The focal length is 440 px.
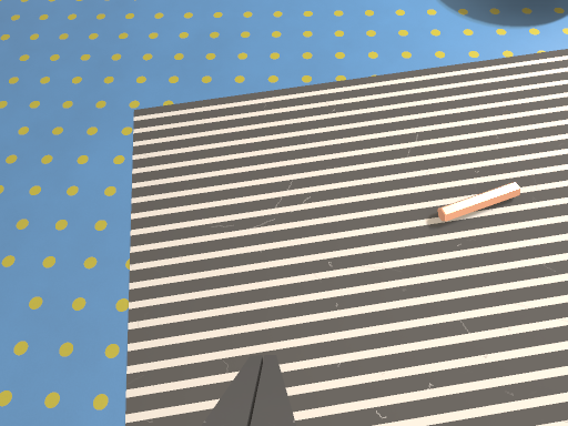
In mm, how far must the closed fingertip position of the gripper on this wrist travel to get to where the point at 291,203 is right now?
156

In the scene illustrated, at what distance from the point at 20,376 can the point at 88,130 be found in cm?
17.2

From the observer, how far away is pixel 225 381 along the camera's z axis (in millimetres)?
234

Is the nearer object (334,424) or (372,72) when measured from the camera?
(334,424)

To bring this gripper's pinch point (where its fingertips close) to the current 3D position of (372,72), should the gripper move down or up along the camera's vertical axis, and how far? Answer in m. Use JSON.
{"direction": "up", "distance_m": 0.161}

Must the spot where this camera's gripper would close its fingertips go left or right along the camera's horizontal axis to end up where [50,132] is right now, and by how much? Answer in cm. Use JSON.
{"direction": "left", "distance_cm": 16.5}

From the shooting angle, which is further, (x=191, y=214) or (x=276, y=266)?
(x=191, y=214)

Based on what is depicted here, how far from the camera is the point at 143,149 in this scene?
0.314 meters

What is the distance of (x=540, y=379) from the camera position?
22.8 centimetres

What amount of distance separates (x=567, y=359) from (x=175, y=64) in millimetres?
330

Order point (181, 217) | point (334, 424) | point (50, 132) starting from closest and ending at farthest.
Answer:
point (334, 424)
point (181, 217)
point (50, 132)

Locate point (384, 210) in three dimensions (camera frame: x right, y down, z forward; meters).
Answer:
(0.063, -0.002, 0.281)

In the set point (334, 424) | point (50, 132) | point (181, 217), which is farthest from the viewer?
point (50, 132)

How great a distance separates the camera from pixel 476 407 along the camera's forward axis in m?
0.222

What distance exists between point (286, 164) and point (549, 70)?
215 millimetres

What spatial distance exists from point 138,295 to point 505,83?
0.297 meters

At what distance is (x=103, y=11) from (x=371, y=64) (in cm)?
24.1

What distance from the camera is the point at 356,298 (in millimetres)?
253

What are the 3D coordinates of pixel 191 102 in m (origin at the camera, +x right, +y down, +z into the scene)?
(-0.070, -0.083, 0.335)

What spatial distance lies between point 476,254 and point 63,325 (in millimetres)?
243

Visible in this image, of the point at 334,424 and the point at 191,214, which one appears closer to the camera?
the point at 334,424

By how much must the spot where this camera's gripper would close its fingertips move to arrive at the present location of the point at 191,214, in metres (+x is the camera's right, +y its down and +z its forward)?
(-0.053, -0.052, 0.143)

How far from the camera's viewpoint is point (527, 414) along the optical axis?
220mm

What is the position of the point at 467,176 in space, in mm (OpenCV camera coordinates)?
(120, -24, 291)

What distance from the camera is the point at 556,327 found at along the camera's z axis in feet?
0.788

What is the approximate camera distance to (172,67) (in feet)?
1.166

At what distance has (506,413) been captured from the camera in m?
0.221
